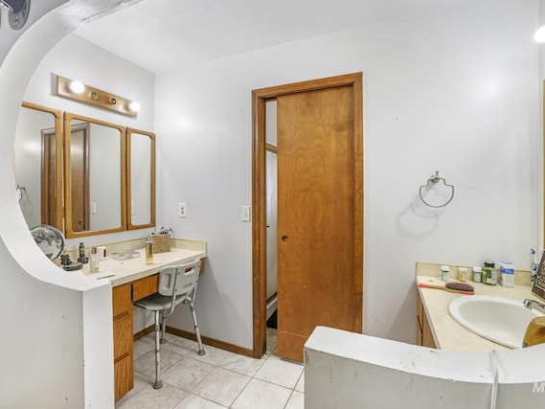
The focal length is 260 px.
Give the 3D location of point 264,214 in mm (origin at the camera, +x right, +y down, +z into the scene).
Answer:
(-63, 81, 2179)

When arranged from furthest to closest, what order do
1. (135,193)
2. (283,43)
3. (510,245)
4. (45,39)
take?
(135,193), (283,43), (510,245), (45,39)

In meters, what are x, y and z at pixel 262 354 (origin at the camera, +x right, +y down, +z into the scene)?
(-0.08, 1.27, 2.18)

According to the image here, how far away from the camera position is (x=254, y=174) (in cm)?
213

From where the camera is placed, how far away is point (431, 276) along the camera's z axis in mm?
1652

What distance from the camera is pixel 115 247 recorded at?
223 centimetres

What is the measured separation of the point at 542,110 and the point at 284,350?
2308 millimetres

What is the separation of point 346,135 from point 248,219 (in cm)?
102

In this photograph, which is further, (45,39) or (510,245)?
(510,245)

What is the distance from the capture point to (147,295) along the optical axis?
184 centimetres

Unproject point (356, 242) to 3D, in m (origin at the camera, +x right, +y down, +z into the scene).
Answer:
(0.60, 0.27, 1.82)

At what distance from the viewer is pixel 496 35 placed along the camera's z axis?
1.50 meters

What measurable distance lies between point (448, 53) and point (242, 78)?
1.48 metres

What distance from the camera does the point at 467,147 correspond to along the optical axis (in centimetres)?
157

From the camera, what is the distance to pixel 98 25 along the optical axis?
72.2 inches

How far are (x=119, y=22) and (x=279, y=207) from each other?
1726mm

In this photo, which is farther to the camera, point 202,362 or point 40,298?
point 202,362

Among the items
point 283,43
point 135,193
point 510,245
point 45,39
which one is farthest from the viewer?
point 135,193

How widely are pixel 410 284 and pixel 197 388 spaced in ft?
5.29

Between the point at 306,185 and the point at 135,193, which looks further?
the point at 135,193

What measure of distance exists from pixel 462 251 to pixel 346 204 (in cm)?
77

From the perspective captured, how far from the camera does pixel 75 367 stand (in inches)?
34.0

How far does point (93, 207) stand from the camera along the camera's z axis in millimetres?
2105
